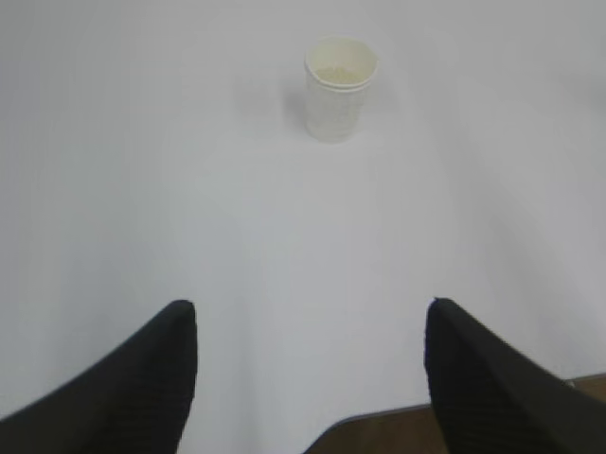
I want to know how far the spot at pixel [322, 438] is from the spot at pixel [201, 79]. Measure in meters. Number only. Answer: 0.394
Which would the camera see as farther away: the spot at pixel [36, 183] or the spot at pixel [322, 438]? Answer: spot at pixel [36, 183]
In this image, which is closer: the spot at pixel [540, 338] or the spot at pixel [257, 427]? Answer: spot at pixel [257, 427]
